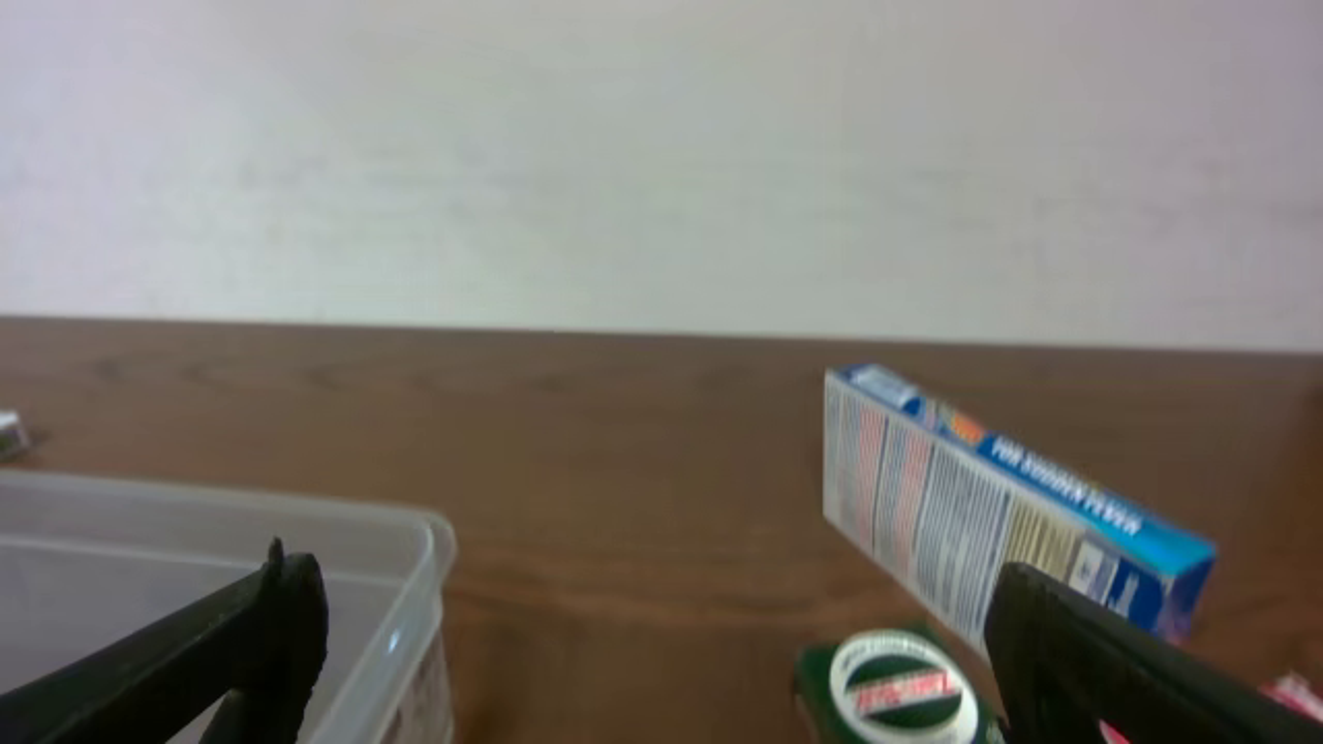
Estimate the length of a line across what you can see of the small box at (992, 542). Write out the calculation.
Actual size ≈ 16.9 cm
Endpoints: (826, 454), (1174, 640)
Size in pixels = sqrt((1174 - 826)^2 + (640 - 454)^2) = 395 px
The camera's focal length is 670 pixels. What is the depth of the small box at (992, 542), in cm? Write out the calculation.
Distance = focal length * actual size / size in pixels = 670 * 16.9 / 395 = 28.7 cm
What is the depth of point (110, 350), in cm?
59.9
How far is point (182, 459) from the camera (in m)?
0.45
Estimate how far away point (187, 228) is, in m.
0.62
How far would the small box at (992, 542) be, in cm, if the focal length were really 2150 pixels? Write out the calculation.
Distance = focal length * actual size / size in pixels = 2150 * 16.9 / 395 = 92.0 cm
